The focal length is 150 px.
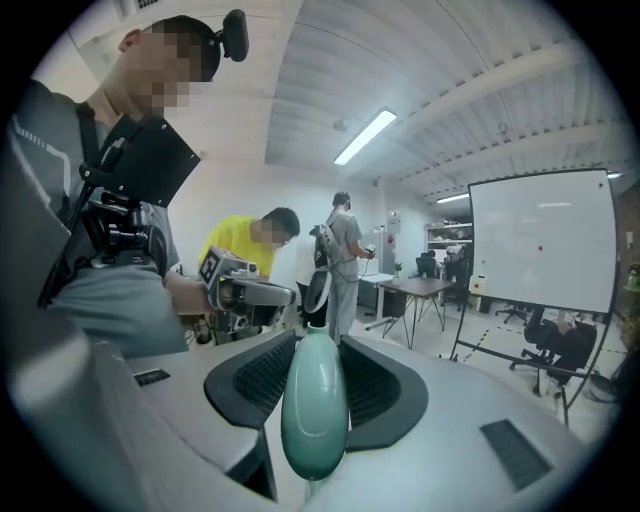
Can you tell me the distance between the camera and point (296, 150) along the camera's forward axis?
3.018m

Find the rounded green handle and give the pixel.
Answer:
(312,409)

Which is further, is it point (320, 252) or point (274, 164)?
point (274, 164)

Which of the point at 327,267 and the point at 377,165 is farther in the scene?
the point at 377,165

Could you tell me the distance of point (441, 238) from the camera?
4678 millimetres

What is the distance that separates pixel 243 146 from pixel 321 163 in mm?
1906

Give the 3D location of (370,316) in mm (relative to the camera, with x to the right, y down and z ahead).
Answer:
(1205, 1417, 3059)

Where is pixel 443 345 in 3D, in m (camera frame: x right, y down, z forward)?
(1.959, 1.436, 1.688)

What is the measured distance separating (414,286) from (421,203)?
473.7 centimetres

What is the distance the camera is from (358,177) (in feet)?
13.536

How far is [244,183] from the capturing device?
3021 millimetres

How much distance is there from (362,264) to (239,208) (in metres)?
2.786

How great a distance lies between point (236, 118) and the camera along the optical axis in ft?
6.262

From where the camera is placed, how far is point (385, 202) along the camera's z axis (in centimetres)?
415.6

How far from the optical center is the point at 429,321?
2494 millimetres

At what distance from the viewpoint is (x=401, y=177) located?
3.992 metres

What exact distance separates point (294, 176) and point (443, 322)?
4541mm

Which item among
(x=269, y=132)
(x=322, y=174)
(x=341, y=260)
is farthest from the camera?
(x=322, y=174)
